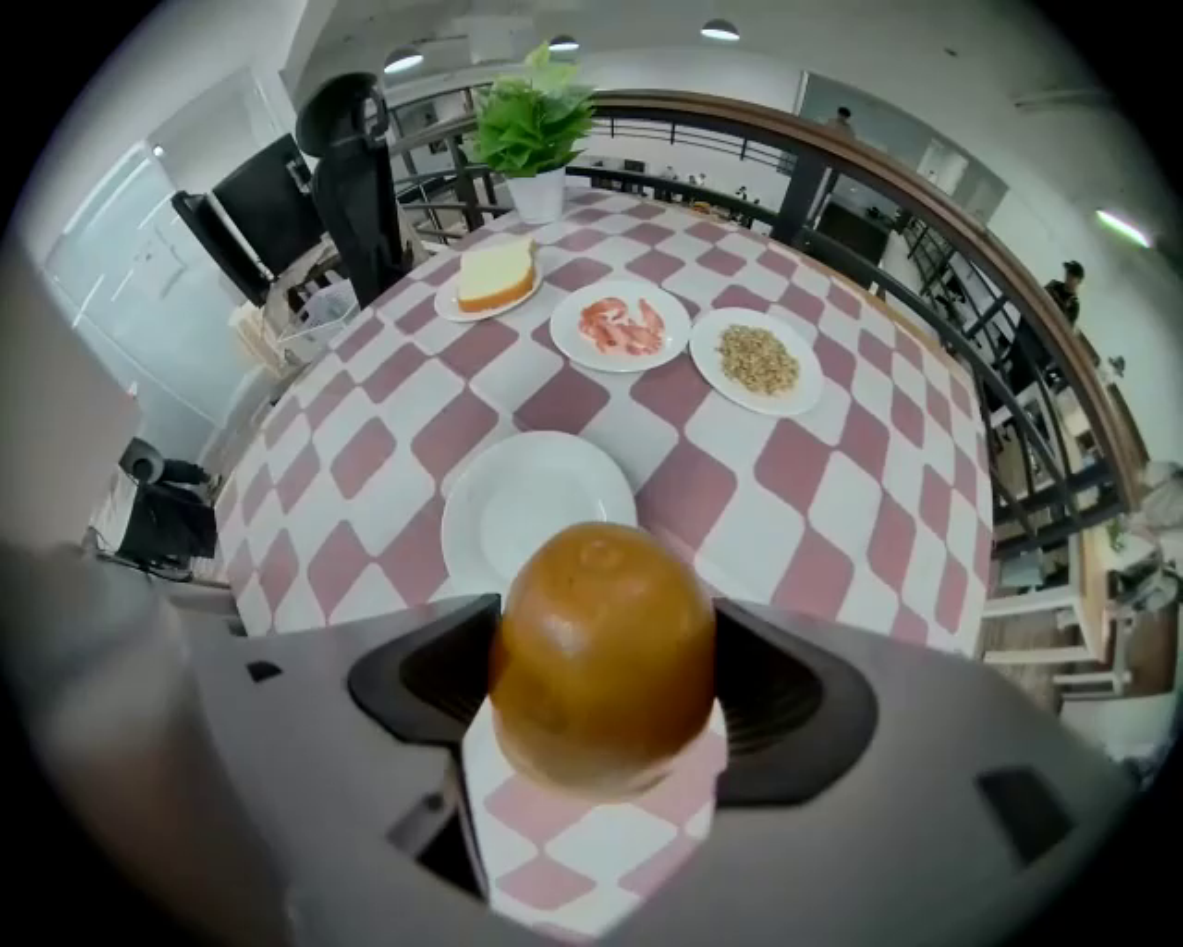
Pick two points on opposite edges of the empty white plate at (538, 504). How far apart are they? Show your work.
True size: about 15.6 cm
Edge pixels: (442, 551), (611, 459)
Size in pixels = sqrt((611 - 442)^2 + (551 - 459)^2) = 192 px
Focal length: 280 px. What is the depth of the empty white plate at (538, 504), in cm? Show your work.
Depth = focal length * true size / size in pixels = 280 * 15.6 / 192 = 22.8 cm
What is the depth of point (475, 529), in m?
0.209
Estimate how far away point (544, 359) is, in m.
0.280
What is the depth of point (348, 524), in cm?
21.9
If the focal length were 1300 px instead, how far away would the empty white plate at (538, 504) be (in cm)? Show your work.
Depth = focal length * true size / size in pixels = 1300 * 15.6 / 192 = 105.6 cm
